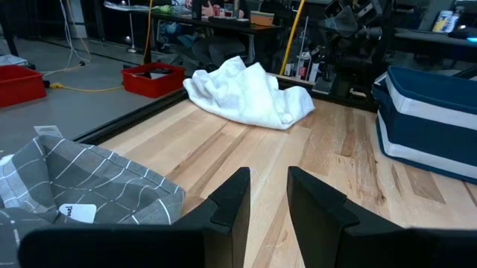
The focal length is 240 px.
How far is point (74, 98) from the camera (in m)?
2.368
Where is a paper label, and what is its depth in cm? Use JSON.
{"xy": [78, 211], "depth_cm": 26.5}
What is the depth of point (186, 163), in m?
0.387
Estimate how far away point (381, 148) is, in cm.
49.7
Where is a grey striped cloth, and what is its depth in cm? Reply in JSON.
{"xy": [60, 172], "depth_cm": 32.0}
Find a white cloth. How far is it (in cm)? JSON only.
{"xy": [235, 92], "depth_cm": 55.8}
